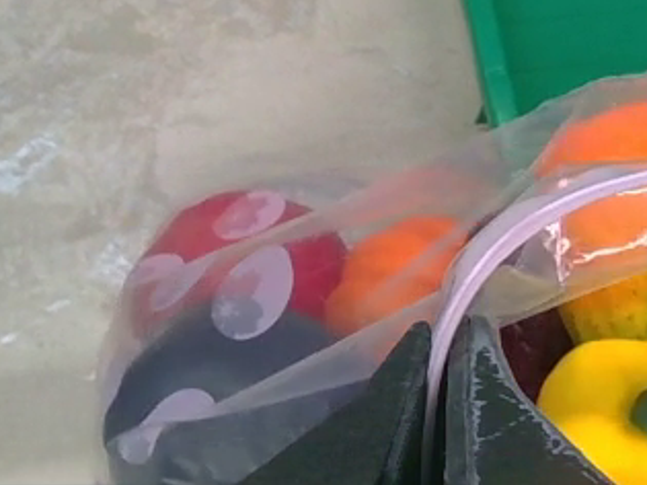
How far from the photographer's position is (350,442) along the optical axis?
0.092m

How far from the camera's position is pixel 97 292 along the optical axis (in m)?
0.399

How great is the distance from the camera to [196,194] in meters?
0.409

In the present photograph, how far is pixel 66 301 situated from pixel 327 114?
13.8cm

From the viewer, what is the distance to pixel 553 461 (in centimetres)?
8.5

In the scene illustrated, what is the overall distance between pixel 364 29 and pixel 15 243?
18.2 cm

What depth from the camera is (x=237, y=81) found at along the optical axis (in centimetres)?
42.4

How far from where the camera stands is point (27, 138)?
1.373ft

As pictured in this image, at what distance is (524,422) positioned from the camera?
96 mm

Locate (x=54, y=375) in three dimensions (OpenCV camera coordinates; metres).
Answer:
(-0.106, 0.053, 0.390)

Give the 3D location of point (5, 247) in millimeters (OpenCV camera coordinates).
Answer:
(-131, 1, 406)

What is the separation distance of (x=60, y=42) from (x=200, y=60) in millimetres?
63

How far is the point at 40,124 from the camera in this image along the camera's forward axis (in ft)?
1.378

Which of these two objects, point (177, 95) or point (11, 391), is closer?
point (11, 391)

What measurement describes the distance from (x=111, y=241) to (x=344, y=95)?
121mm

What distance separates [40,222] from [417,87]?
0.177m

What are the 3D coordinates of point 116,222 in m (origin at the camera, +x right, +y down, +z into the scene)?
(-0.087, -0.009, 0.407)

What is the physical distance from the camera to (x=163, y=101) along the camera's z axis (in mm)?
422

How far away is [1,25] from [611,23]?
0.291 meters
